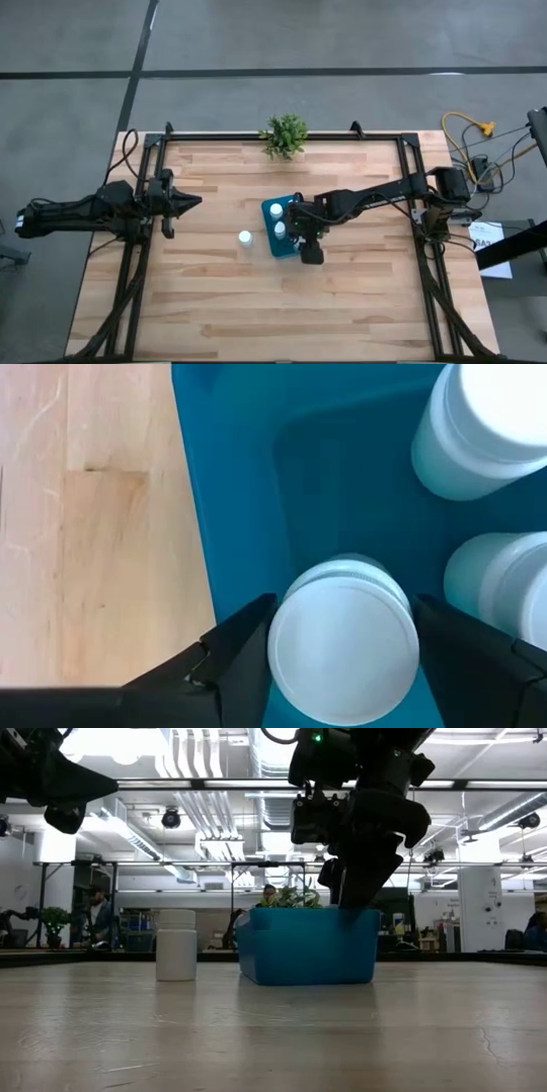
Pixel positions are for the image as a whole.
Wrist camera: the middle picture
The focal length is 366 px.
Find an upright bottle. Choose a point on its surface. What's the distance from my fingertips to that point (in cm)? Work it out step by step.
Where the fingertips would meet: pixel (353, 613), depth ≈ 10.9 cm
Upright bottle: pixel (343, 645), depth ≈ 8.3 cm
Ahead = object depth − fingertip depth = 8.3 − 10.9 = -2.6 cm
Right of the fingertips ≈ -0.5 cm
Down from the fingertips ≈ 0.3 cm
Distance = √(ahead² + right² + down²) = √((-2.6)² + (-0.5)² + 0.3²) = 2.7 cm
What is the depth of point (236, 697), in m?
0.066
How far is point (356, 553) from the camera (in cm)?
15.7
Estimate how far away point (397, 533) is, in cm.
15.5
